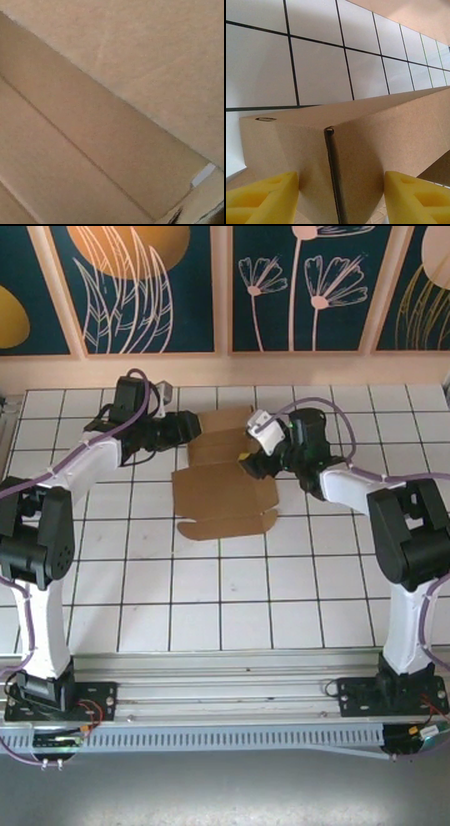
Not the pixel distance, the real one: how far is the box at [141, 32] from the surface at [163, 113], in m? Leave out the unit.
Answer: 0.019
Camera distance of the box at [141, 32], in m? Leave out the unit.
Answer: 0.080
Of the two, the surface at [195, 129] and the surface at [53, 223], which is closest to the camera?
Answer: surface at [195, 129]
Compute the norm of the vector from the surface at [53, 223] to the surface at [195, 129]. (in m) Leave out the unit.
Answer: 0.152
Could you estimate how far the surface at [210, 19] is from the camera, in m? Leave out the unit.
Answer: 0.083
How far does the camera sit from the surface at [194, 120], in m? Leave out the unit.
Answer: 0.073
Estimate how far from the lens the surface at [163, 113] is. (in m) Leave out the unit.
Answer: 0.073
